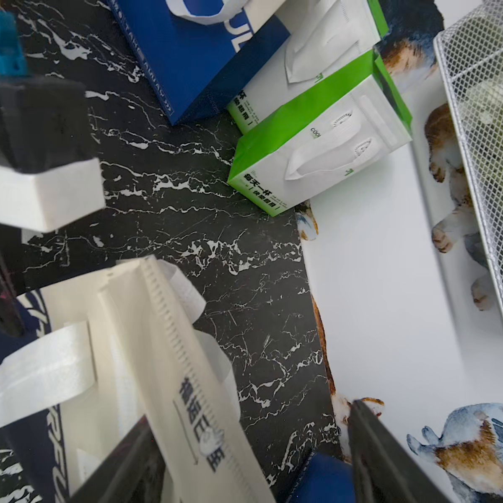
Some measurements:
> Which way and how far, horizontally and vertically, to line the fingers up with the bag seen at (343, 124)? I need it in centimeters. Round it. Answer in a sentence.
You point straight at the bag seen at (343, 124) after moving 10 cm to the right and 7 cm up.
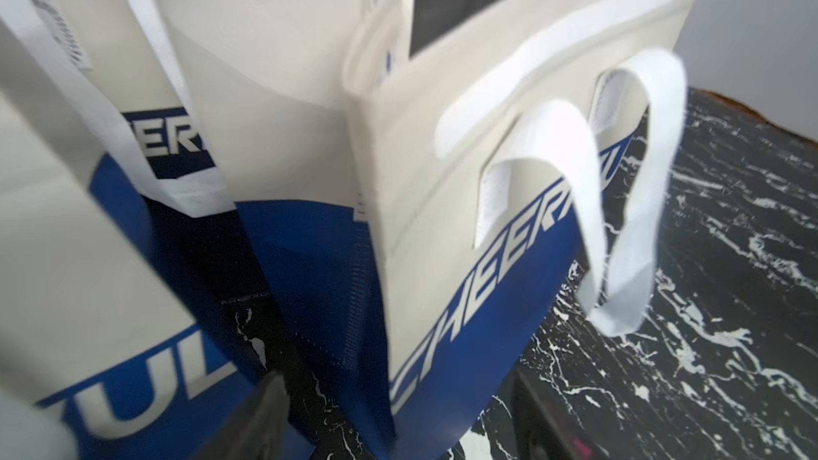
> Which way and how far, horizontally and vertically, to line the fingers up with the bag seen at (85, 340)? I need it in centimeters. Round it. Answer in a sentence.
You point straight at the bag seen at (85, 340) after moving 8 cm to the left and 2 cm up.
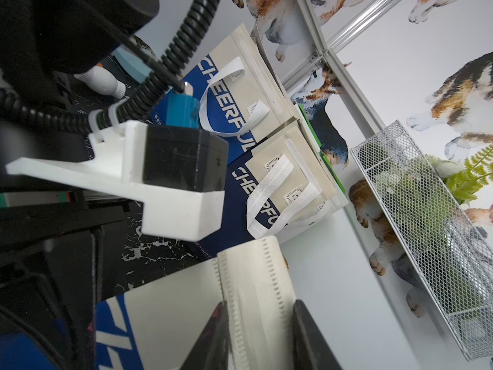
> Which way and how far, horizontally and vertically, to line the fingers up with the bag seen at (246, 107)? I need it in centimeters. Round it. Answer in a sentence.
You point straight at the bag seen at (246, 107) after moving 3 cm to the left and 4 cm up.
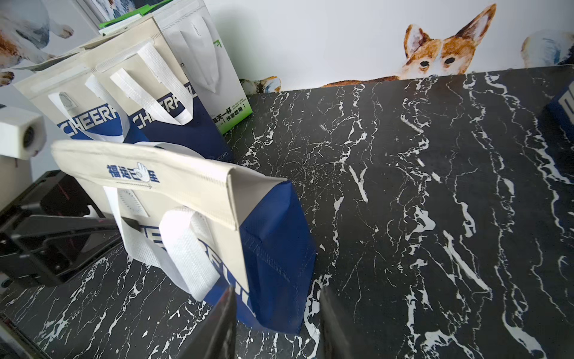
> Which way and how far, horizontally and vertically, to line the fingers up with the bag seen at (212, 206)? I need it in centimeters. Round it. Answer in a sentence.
You point straight at the bag seen at (212, 206) after moving 4 cm to the left and 2 cm up.
